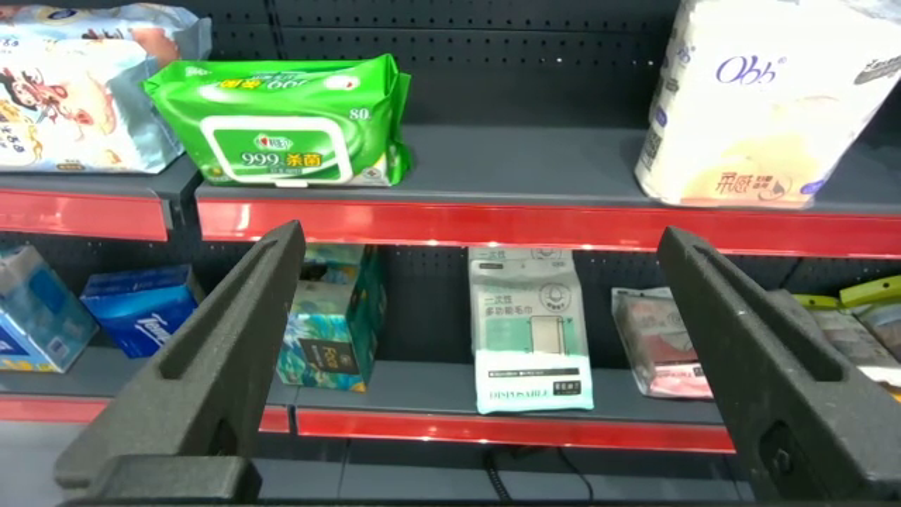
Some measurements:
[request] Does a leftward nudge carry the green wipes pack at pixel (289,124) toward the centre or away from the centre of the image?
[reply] away from the centre
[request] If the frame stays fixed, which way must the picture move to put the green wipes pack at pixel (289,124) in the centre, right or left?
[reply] right
